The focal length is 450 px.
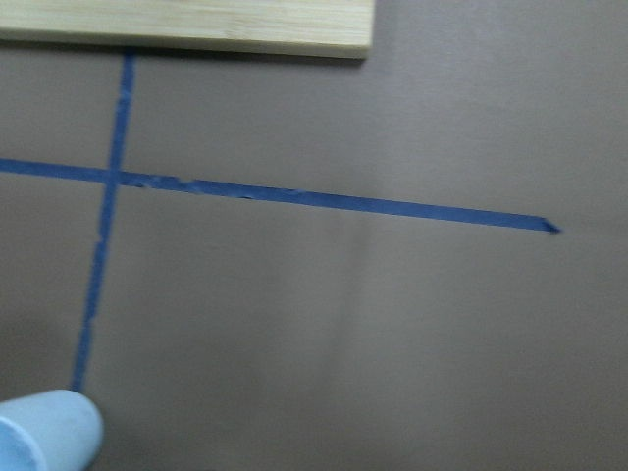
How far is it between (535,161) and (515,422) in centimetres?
18.4

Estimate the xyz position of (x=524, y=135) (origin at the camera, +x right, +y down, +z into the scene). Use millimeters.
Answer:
(150, -70, 326)

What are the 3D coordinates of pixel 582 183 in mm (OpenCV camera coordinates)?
(190, -36, 323)

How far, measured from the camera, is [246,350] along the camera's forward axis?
12.54 inches

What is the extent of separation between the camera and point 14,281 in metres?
0.323

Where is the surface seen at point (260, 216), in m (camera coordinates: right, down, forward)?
(-0.039, -0.013, 0.324)

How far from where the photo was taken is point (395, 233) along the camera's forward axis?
0.322m

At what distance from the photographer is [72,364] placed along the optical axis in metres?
0.319

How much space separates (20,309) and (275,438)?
0.202m

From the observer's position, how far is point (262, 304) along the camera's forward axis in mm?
320

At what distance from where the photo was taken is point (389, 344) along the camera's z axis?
12.52 inches

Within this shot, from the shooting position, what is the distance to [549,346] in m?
0.317

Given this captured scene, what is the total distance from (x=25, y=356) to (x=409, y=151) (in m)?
0.310

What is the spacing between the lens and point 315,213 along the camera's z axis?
1.062 feet

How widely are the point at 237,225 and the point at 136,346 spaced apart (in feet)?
0.364

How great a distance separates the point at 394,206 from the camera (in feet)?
1.062

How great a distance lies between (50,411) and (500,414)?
0.291 m

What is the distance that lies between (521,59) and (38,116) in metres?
0.354
